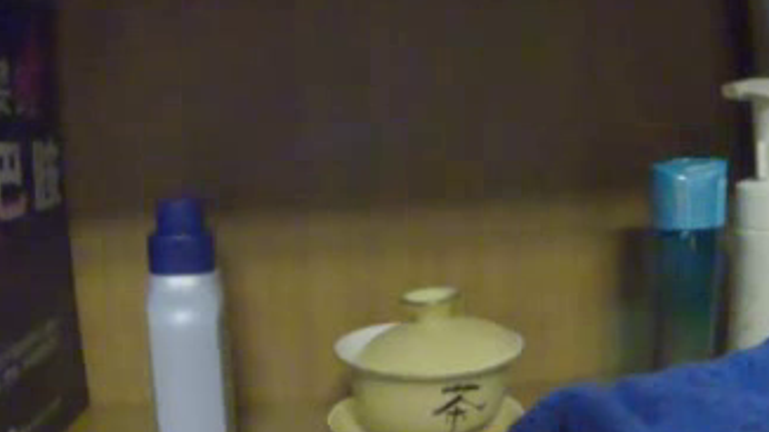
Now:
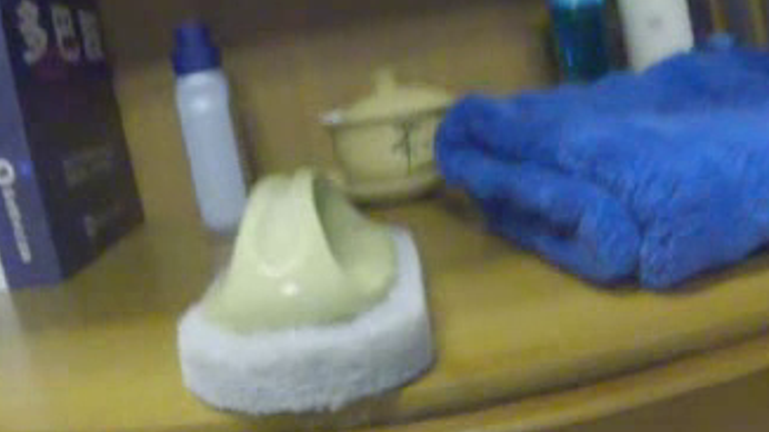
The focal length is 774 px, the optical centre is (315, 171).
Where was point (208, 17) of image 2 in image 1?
[204, 182]
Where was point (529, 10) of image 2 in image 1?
[614, 213]
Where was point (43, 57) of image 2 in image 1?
out of view
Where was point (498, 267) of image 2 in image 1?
out of view
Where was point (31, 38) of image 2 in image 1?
out of view
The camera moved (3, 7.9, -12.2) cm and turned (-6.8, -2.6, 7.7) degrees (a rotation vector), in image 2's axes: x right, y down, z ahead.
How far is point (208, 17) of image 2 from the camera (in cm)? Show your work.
Match in image 1: (204, 182)
Lens distortion: too large to triangulate
Depth ≈ 52.3 cm
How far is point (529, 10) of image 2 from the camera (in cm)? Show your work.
Match in image 1: (614, 213)
Lens distortion: too large to triangulate
Depth ≈ 51.9 cm
